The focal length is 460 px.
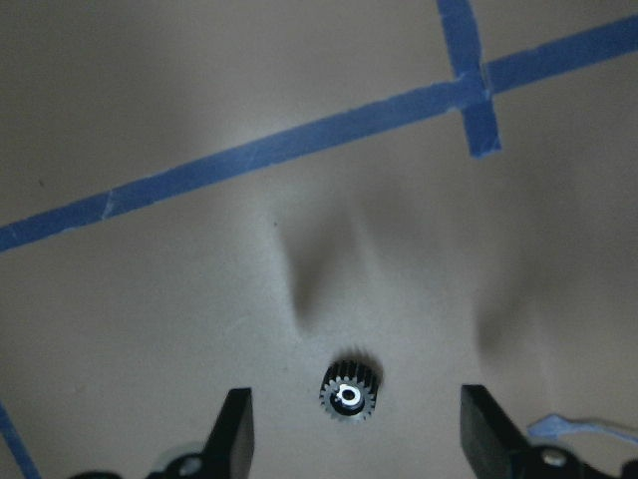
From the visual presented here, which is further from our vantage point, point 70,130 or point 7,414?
point 7,414

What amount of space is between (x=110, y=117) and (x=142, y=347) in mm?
95

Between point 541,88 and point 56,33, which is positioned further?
point 56,33

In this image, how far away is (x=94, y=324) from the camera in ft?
0.649

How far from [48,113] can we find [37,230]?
48 mm

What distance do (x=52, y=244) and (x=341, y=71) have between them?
0.446 ft

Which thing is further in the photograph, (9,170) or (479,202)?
(9,170)

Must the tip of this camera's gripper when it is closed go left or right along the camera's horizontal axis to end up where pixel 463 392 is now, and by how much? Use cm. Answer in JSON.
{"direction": "right", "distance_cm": 3.6}

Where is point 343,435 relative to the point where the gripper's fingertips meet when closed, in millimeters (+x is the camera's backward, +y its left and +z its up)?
(-32, 3, -24)

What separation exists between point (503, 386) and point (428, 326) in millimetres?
37

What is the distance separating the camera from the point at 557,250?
0.516ft

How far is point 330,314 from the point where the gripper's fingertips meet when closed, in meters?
0.035

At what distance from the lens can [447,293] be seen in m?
0.168

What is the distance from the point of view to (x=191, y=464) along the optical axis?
4.27 inches

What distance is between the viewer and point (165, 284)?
0.186m

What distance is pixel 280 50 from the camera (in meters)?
0.154

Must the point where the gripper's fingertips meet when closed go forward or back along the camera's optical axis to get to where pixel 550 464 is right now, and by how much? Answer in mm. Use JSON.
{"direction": "back", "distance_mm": 56}

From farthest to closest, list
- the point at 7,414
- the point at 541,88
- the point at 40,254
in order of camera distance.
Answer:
the point at 7,414 → the point at 40,254 → the point at 541,88

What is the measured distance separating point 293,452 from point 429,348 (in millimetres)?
76

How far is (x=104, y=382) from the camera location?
0.675 ft

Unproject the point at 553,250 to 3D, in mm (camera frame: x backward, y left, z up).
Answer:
(-157, -79, -4)

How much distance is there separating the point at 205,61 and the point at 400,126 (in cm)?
7.0

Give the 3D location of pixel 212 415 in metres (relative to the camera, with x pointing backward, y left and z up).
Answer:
(-0.201, 0.047, -0.076)

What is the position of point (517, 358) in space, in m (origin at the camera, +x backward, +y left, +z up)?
(-0.170, -0.072, -0.044)

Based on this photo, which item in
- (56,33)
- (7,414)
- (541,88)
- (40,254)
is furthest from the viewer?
(7,414)

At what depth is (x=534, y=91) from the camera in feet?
0.475

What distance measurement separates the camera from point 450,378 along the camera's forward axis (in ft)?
0.581
